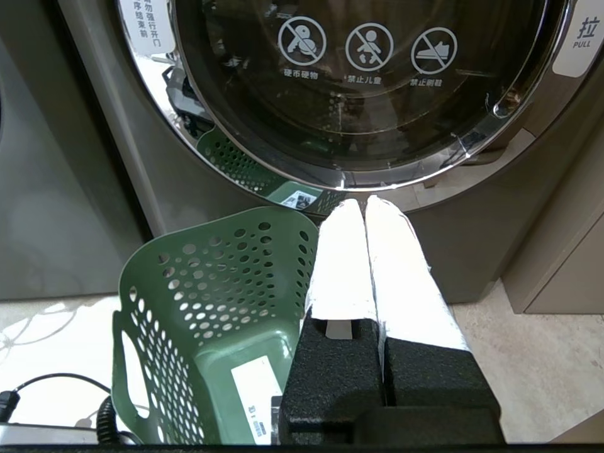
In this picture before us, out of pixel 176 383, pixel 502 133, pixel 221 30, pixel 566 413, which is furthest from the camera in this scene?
pixel 566 413

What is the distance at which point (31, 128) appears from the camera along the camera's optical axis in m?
0.551

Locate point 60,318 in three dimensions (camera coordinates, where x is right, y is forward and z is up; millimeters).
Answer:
(-468, 822, -178)

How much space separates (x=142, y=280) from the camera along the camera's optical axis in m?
0.572

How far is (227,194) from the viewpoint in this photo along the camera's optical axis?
60.4 centimetres

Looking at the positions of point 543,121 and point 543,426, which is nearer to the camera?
point 543,121

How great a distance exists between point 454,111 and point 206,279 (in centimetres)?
44.2

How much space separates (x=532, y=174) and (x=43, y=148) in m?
0.683

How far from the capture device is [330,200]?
58.5cm

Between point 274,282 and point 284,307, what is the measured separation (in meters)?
0.065

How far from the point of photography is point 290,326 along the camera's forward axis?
0.784m

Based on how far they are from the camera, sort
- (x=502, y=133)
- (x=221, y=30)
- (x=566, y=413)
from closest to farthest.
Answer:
(x=221, y=30)
(x=502, y=133)
(x=566, y=413)

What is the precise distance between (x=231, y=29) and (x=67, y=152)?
31.3 cm

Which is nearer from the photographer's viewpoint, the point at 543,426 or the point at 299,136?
the point at 299,136

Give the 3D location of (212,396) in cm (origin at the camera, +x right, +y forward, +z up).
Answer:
(-15.6, 72.1, -29.6)

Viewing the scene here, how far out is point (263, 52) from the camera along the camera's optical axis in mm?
448

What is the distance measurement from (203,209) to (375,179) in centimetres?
26.3

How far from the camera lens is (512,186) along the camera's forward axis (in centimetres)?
58.6

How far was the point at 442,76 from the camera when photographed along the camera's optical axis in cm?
46.2

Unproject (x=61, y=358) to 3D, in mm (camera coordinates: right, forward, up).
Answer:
(-435, 767, -240)

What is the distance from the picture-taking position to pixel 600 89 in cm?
47.4

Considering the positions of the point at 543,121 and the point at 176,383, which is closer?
the point at 543,121

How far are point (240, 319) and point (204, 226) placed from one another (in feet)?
0.793
